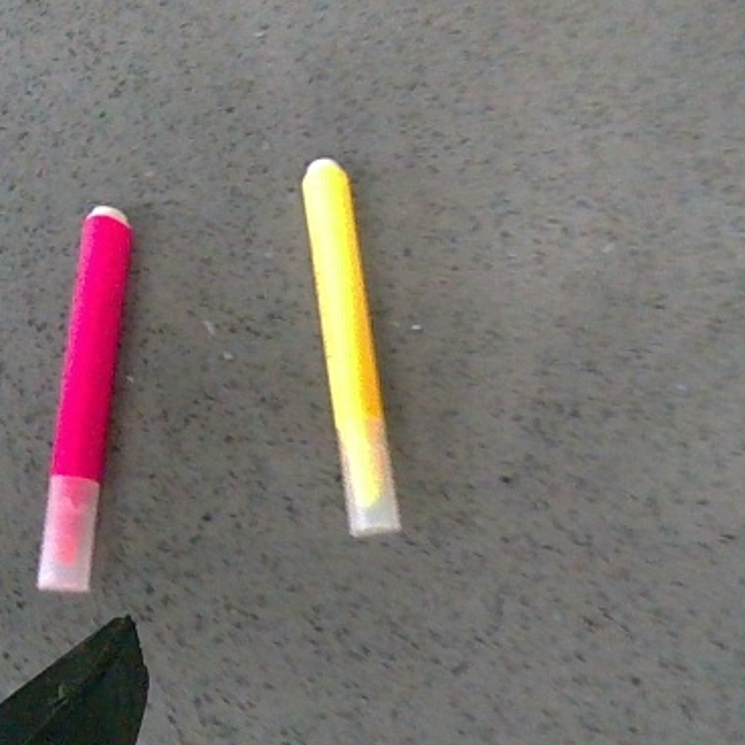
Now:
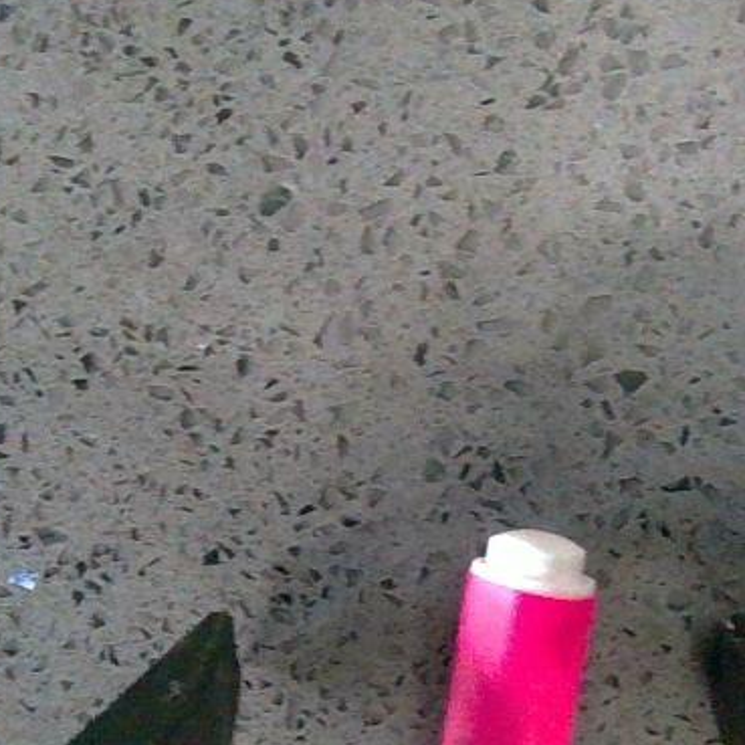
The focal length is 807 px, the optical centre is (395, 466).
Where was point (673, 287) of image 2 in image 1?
[152, 139]
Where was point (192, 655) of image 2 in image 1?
on the gripper
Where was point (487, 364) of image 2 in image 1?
[93, 170]
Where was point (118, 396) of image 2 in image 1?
out of view
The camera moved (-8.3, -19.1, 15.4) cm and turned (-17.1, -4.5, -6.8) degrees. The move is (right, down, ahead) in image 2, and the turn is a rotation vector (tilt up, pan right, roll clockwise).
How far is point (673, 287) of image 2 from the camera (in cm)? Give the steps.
In image 1: (152, 139)
Lens distortion: small
Corrected for the turn = (152, 139) rotated by (17.1, 4.5, 6.8) degrees = (242, -209)
Disparity in y = -209 − 287 = -496 px
Pixels from centre = -209 − 466 = -675 px
Depth = (focal length × move down − pixels from centre × move ahead) / disparity = (807 × (-19.1) − (-675) × 15.4) / (-496) = (-15413.7 − (-10395)) / (-496) = -5018.7 / (-496) = 10.1 cm
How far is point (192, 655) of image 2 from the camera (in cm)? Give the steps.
In image 1: it moves with the camera, so can't triangulate
Estimated depth ≈ 8.9 cm
